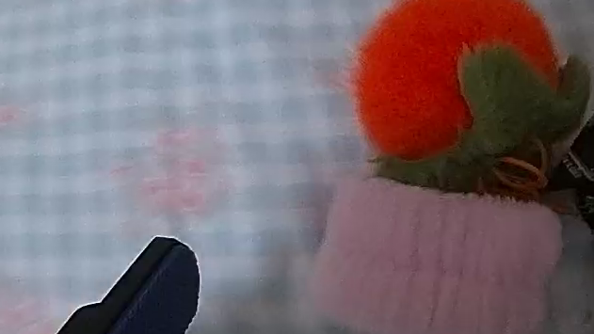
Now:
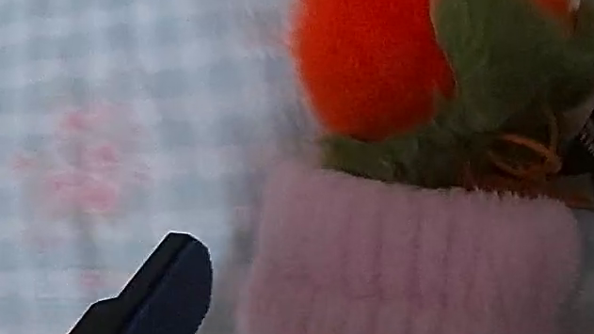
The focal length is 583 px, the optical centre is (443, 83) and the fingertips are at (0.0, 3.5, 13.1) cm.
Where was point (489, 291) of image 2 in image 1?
[494, 268]
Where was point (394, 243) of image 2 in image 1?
[427, 231]
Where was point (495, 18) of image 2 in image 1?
[502, 77]
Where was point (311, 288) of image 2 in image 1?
[366, 262]
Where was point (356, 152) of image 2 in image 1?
[402, 167]
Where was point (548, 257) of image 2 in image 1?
[538, 248]
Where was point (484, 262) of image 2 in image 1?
[490, 248]
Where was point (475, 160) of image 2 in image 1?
[485, 175]
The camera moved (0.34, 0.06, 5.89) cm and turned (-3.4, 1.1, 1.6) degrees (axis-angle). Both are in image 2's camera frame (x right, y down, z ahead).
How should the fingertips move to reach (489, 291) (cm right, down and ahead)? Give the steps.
Same point in image 1: (494, 268)
Lens distortion: small
With the camera's turn undone = (494, 268) rotated by (3.4, -1.1, -1.6) degrees = (487, 229)
Parallax in y = 229 - 291 = -62 px
Pixels from centre = 229 - 83 = 146 px
Depth = (focal length * move down - pixels from centre * move ahead) / parallax = (583 * 0.06 - 146 * 5.89) / (-62) = (34.98 - 859.94) / (-62) = -824.96 / (-62) = 13.3 cm
Right of the camera: about 1.1 cm
Down from the camera: about 5.0 cm
From the fingertips = (right, down, depth) - fingertips = (1.1, 5.0, 13.3) - (0.0, 3.5, 13.1) = (1.1, 1.5, 0.2) cm
Would closing now pinch that exact spot? maybe
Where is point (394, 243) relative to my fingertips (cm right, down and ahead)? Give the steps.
Same point in image 1: (427, 231)
Lens distortion: small
With the camera's turn undone = (427, 231) rotated by (3.4, -1.1, -1.6) degrees = (420, 195)
Parallax in y = 195 - 243 = -48 px
Pixels from centre = 195 - 83 = 112 px
Depth = (focal length * move down - pixels from centre * move ahead) / parallax = (583 * 0.06 - 112 * 5.89) / (-48) = (34.98 - 659.68) / (-48) = -624.7 / (-48) = 13.0 cm
Right of the camera = (x - centre x) * depth / focal length = (394 - 443) * 13.0 / 583 = -1.1 cm
Down from the camera = (y - centre y) * depth / focal length = (243 - 83) * 13.0 / 583 = 3.6 cm
From the fingertips = (right, down, depth) - fingertips = (-1.1, 3.6, 13.0) - (0.0, 3.5, 13.1) = (-1.1, 0.1, -0.1) cm
Would closing now pinch that exact spot? yes
